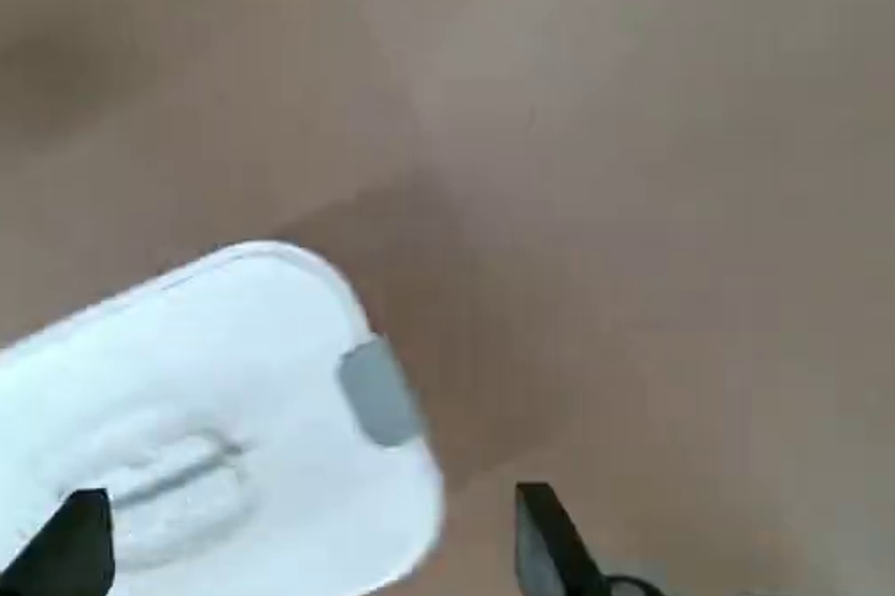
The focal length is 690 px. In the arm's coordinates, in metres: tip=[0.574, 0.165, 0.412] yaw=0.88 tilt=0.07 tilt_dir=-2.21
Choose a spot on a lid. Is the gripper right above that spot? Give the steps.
Lid: at (170, 460)
Where the gripper would land: (383, 259)
Error right in the picture ≈ -0.128 m
Error up in the picture ≈ -0.110 m
Picture right, in the arm's axes = (cos(yaw), sin(yaw)) = (cos(0.88), sin(0.88)) = (0.637, 0.771)
Picture up, in the arm's axes = (-sin(yaw), cos(yaw)) = (-0.771, 0.637)
Move = error right * picture right + error up * picture up = -0.128 * (0.637, 0.771) + (-0.110) * (-0.771, 0.637) = (0.003, -0.169) m
New position = tip + move = (0.574, 0.165) + (0.003, -0.169) = (0.577, -0.004) m
Distance to move = sqrt(0.003^2 + (-0.169)^2) = 0.169 m
Lined up (within 0.02 m)? 0.169 >= 0.02, so no
